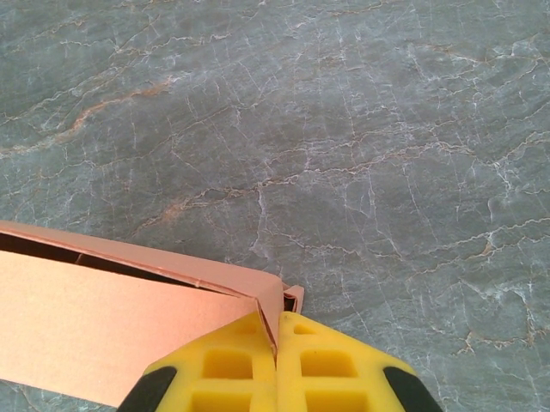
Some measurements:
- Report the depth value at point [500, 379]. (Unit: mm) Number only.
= 173
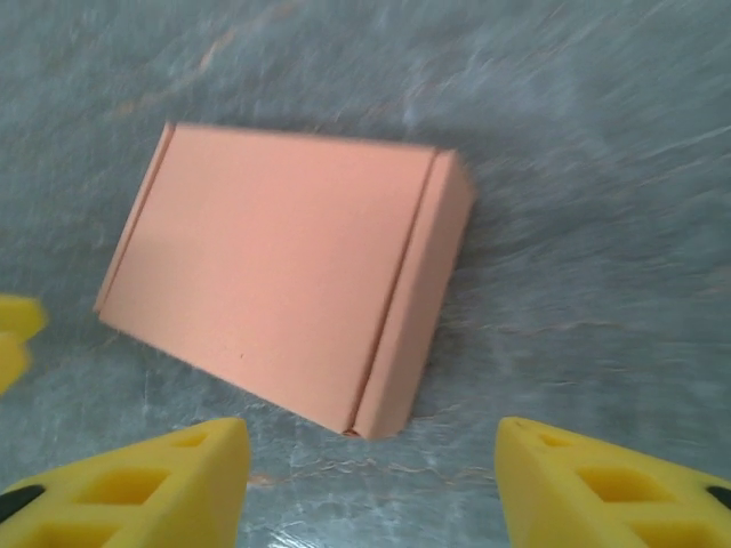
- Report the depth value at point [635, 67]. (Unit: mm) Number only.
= 176
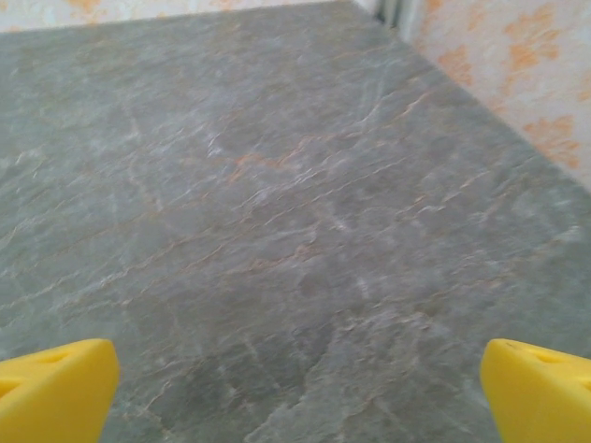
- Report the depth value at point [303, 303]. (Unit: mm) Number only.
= 178
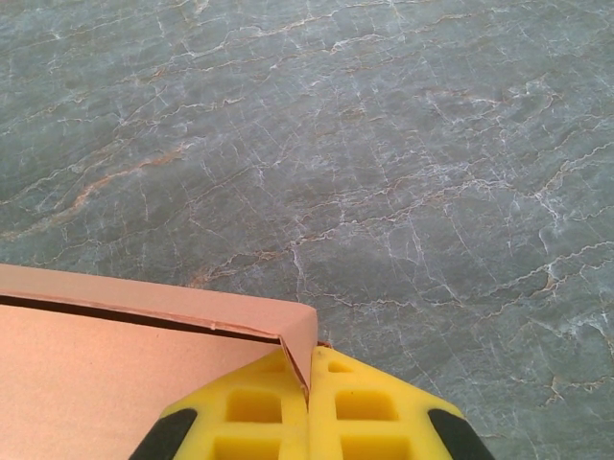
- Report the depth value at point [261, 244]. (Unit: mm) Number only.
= 227
